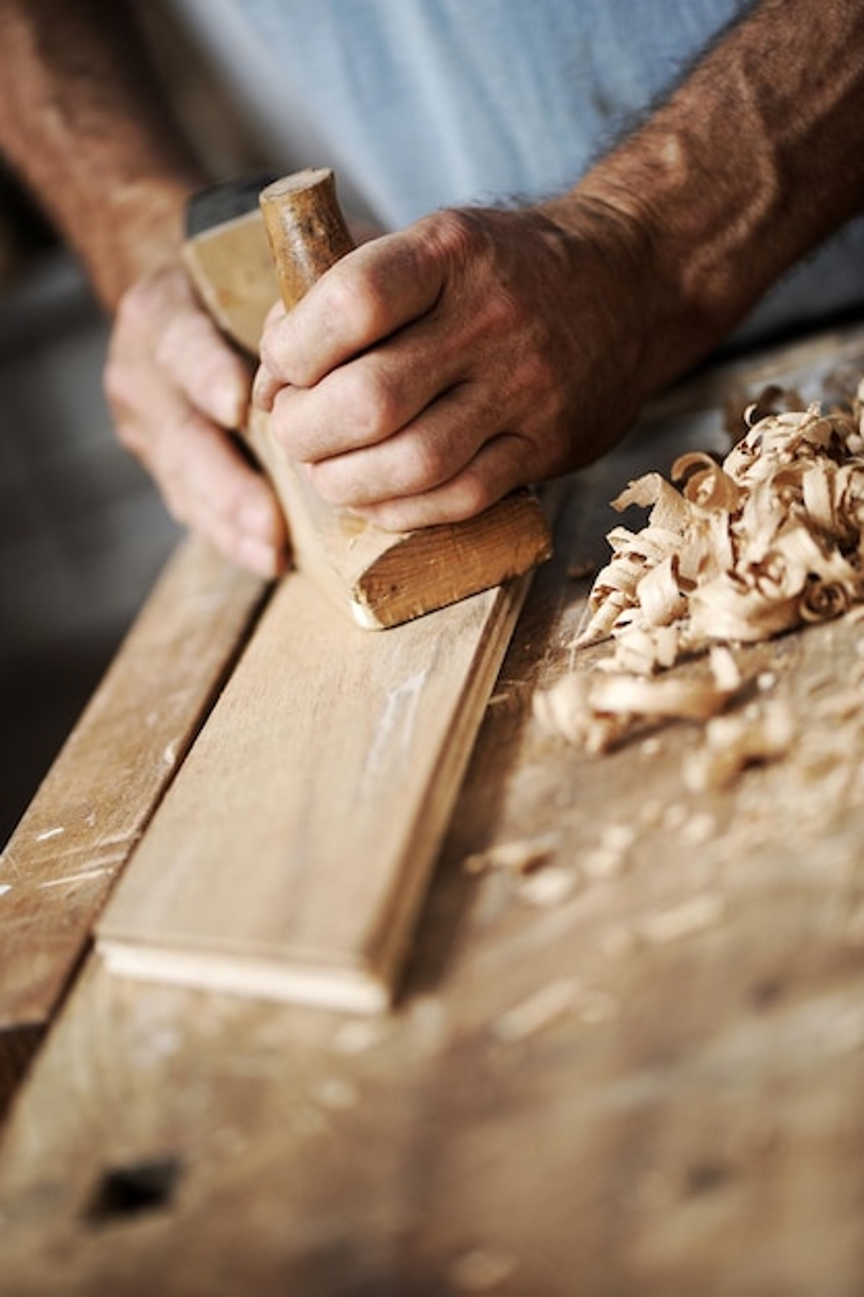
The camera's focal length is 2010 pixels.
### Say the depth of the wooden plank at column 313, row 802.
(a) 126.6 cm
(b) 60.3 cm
b

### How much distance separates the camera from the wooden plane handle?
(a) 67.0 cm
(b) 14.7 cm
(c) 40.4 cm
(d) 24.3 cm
a

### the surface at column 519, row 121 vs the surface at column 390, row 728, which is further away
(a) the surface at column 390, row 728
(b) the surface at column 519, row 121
b

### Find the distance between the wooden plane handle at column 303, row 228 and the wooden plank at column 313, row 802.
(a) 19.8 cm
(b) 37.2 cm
a

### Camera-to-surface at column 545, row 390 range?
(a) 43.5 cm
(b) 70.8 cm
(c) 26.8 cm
b

